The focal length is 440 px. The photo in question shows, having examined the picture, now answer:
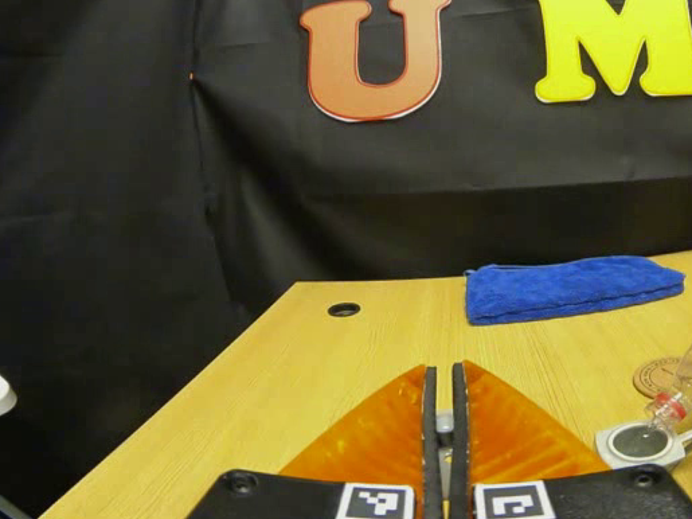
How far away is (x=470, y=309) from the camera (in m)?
0.592

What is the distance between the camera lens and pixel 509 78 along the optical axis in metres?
0.649

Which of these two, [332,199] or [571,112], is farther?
[332,199]

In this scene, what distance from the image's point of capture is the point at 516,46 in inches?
24.67

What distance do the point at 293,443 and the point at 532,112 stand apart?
26.42 inches

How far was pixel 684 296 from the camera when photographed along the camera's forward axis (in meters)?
0.503

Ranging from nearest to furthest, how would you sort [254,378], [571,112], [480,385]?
1. [480,385]
2. [254,378]
3. [571,112]

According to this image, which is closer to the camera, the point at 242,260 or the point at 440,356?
the point at 440,356

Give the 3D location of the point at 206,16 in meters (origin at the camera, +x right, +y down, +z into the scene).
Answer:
(-0.350, -0.581, 0.786)

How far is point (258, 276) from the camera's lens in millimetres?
906

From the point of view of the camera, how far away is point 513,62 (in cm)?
63.7

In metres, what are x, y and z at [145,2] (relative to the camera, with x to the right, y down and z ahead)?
(-0.458, -0.555, 0.672)

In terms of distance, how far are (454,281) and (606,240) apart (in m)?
0.295

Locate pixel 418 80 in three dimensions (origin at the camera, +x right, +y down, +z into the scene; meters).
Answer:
(0.122, -0.367, 0.705)

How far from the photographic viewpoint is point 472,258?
76.3 cm

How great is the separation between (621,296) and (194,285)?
30.49 inches

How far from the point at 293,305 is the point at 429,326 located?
9.71 inches

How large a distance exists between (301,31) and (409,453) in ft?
2.886

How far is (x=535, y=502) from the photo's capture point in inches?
2.65

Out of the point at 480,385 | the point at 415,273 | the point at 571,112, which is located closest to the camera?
the point at 480,385

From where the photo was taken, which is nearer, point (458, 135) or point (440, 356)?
point (440, 356)

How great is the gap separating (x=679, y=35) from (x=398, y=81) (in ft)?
1.812

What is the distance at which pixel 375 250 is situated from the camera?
0.818 meters
